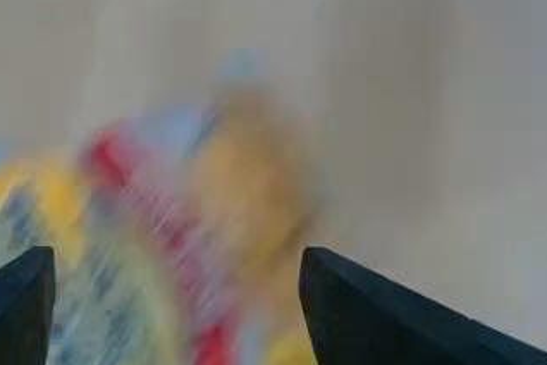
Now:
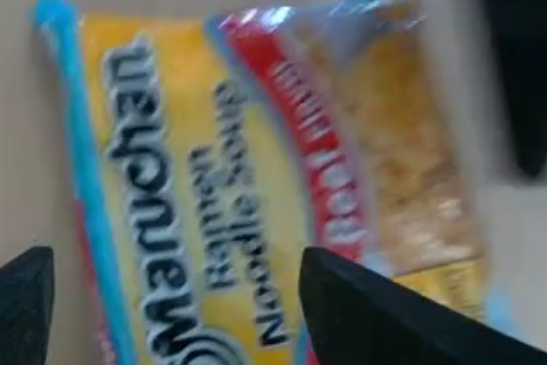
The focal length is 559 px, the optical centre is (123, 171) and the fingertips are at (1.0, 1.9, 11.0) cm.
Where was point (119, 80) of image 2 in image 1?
[16, 219]
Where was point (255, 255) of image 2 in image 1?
[127, 351]
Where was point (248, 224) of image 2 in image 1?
[118, 332]
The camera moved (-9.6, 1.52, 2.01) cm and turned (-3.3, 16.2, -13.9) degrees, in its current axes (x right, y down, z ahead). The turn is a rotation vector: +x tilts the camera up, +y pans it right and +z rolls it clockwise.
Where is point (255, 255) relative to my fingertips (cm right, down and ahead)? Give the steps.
Same point in image 1: (127, 351)
Lens distortion: small
With the camera's turn undone = (127, 351) rotated by (3.3, -16.2, 13.9) degrees = (-74, 300)
Parallax in x = -74 − 255 = -329 px
Pixels from centre = -74 − 123 = -197 px
Depth = (focal length × move right − pixels from centre × move ahead) / parallax = (559 × (-9.6) − (-197) × 2.01) / (-329) = (-5366.4 − (-395.97)) / (-329) = -4970.43 / (-329) = 15.1 cm
Right of the camera = (x − centre x) × depth / focal length = (255 − 123) × 15.1 / 559 = 3.6 cm
Down from the camera = (y − centre y) × depth / focal length = (255 − 171) × 15.1 / 559 = 2.3 cm
From the fingertips = (right, down, depth) − fingertips = (3.6, 2.3, 15.1) − (1.0, 1.9, 11.0) = (2.6, 0.4, 4.1) cm
If I closed now, would that point be between the fingertips? no
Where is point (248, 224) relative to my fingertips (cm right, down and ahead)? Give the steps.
Same point in image 1: (118, 332)
Lens distortion: small
With the camera's turn undone = (118, 332) rotated by (3.3, -16.2, 13.9) degrees = (-79, 280)
Parallax in x = -79 − 248 = -327 px
Pixels from centre = -79 − 123 = -202 px
Depth = (focal length × move right − pixels from centre × move ahead) / parallax = (559 × (-9.6) − (-202) × 2.01) / (-327) = (-5366.4 − (-406.02)) / (-327) = -4960.38 / (-327) = 15.2 cm
Right of the camera = (x − centre x) × depth / focal length = (248 − 123) × 15.2 / 559 = 3.4 cm
Down from the camera = (y − centre y) × depth / focal length = (224 − 171) × 15.2 / 559 = 1.4 cm
From the fingertips = (right, down, depth) − fingertips = (3.4, 1.4, 15.2) − (1.0, 1.9, 11.0) = (2.4, -0.5, 4.2) cm
If I closed now, would that point be between the fingertips? no
